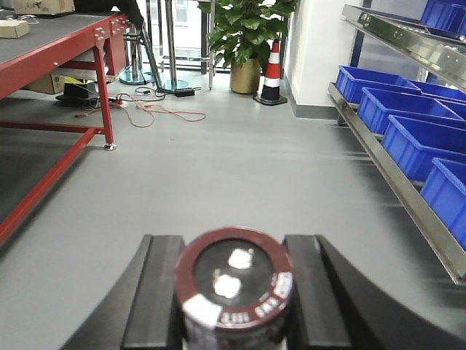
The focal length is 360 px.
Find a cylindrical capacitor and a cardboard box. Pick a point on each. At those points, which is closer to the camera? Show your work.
Cylindrical capacitor: at (234, 276), depth ≈ 9.3 cm
Cardboard box: at (12, 28), depth ≈ 162.0 cm
Comparison: 9.3 < 162.0
Answer: cylindrical capacitor
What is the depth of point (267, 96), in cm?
314.6
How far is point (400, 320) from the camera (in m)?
0.078
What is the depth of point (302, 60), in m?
2.733
